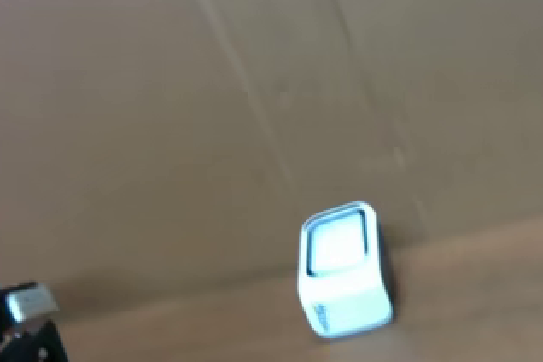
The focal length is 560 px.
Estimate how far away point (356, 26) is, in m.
0.585
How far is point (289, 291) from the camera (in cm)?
71.6
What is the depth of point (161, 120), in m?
0.699
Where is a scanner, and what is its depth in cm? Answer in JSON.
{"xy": [344, 275], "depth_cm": 56.2}
